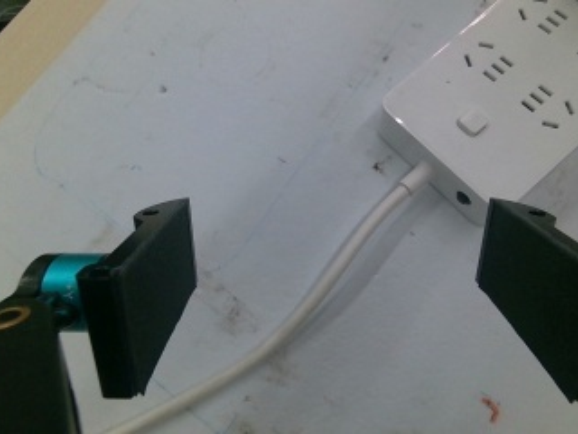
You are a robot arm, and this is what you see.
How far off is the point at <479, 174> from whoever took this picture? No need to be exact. 19 cm.
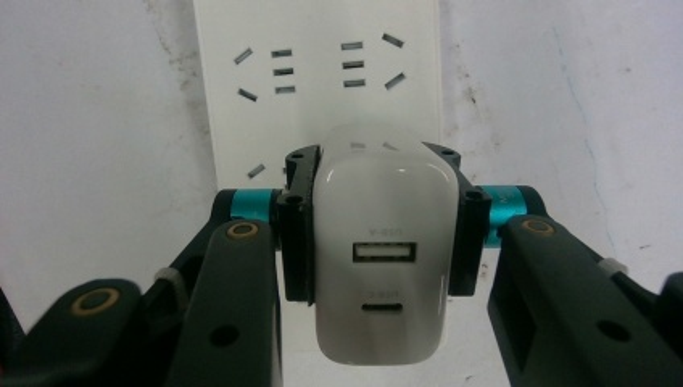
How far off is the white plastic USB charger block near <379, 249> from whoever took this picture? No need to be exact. 8 cm.
